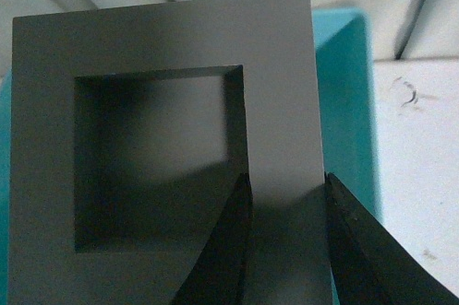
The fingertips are 9.1 inches off the table.
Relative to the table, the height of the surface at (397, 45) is 0.6 inches.
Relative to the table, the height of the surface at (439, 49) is 0.6 inches.
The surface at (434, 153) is 0.0 inches above the table.
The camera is 13.0 inches above the table.
